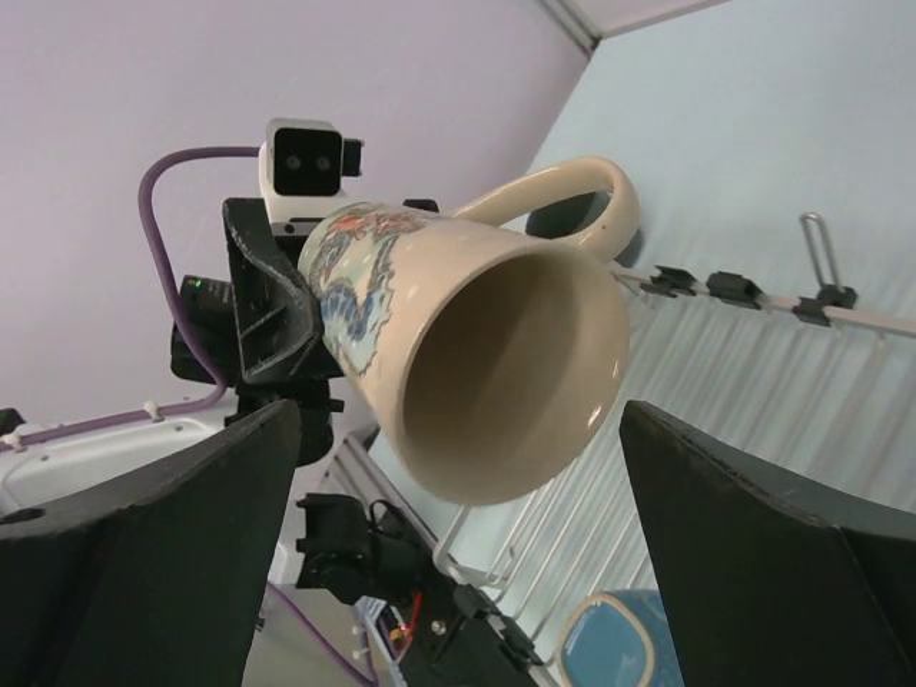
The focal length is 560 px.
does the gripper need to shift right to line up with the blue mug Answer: Yep.
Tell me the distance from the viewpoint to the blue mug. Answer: 25.6 centimetres.
